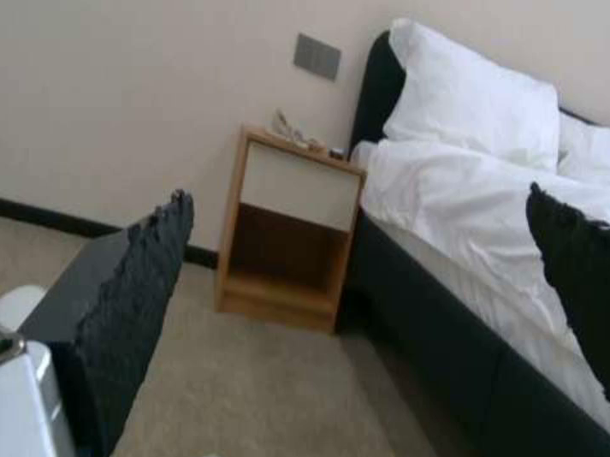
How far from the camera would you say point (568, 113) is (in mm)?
1794

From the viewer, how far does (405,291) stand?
3.475ft

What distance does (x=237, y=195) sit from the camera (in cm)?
129.0

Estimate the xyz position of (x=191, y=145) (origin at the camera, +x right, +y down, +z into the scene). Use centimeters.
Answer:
(-41.6, -23.0, 154.4)

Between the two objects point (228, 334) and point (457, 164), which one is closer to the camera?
point (457, 164)

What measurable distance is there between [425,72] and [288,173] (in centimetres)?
57.7

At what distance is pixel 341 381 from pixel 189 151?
2.738 ft

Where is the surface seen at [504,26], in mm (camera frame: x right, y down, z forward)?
(843, -642, 1680)

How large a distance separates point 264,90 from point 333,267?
0.561 m

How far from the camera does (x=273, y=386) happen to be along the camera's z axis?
109.3 centimetres

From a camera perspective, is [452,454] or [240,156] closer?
[452,454]

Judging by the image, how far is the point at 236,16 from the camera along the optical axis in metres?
1.489

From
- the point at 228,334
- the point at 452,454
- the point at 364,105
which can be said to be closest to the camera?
the point at 452,454

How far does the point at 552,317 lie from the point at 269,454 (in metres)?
0.581

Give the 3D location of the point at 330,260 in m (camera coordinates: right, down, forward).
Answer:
(0.096, 0.086, 1.507)

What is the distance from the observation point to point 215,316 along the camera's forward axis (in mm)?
1321

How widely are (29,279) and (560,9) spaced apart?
2094 mm

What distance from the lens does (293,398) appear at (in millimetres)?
1068

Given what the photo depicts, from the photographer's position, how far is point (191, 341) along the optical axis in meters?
1.152

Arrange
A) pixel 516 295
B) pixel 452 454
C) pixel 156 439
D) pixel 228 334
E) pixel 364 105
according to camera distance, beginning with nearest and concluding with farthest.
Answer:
pixel 516 295 → pixel 156 439 → pixel 452 454 → pixel 228 334 → pixel 364 105

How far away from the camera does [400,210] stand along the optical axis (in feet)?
3.524

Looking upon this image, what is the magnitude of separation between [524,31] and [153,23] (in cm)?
148.6

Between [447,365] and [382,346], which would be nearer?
[447,365]
